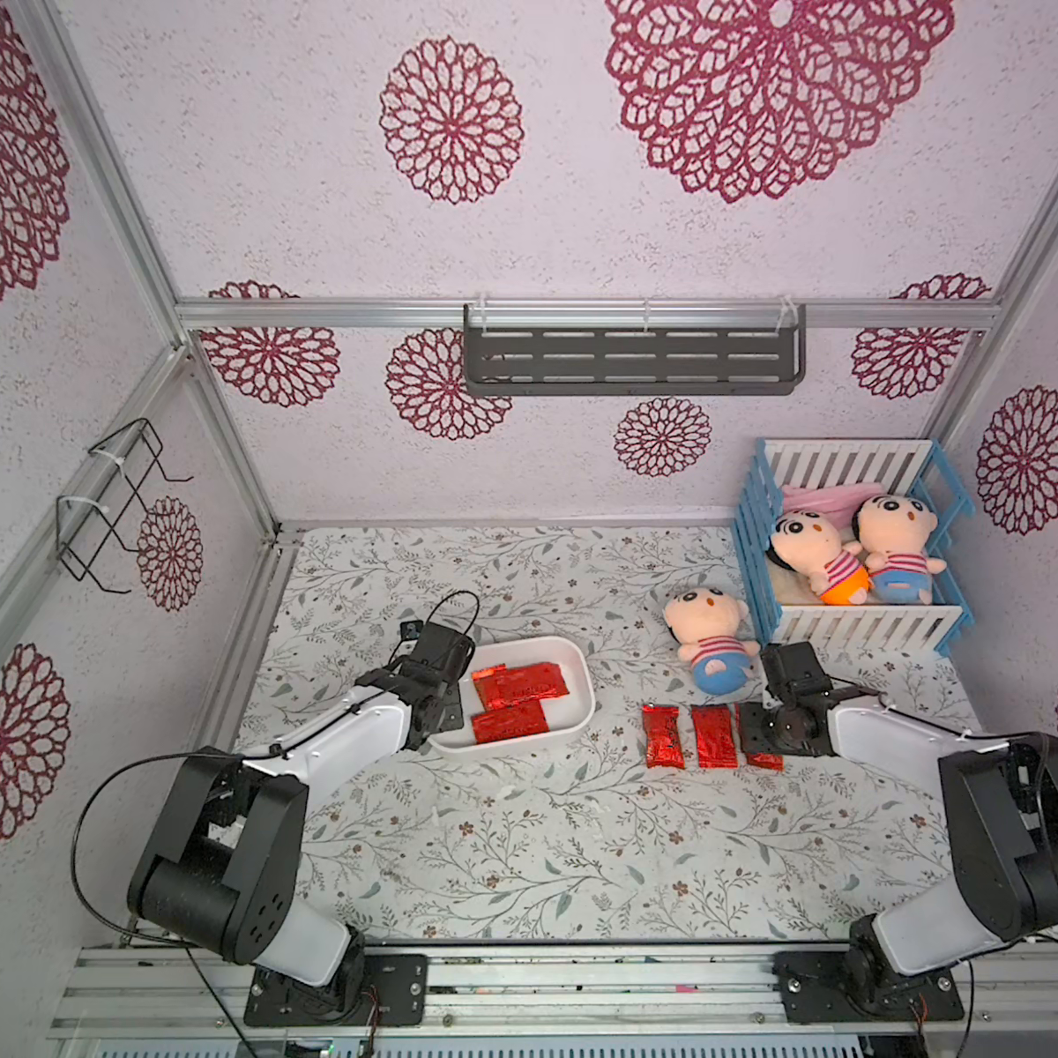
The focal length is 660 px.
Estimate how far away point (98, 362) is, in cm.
81.5
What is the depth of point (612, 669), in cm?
103.7
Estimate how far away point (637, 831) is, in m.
0.874
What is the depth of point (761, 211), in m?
0.866
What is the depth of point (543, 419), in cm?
112.0
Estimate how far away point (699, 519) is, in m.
1.270
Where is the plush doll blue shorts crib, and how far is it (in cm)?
(894, 531), 102.0 cm
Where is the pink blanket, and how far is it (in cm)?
(838, 504), 111.7 cm
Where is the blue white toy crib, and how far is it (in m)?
(909, 465), 1.104 m
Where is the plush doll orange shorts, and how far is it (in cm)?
(810, 545), 103.0 cm
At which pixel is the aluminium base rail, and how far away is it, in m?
(120, 991), 0.765 m
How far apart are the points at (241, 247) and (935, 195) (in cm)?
92.5
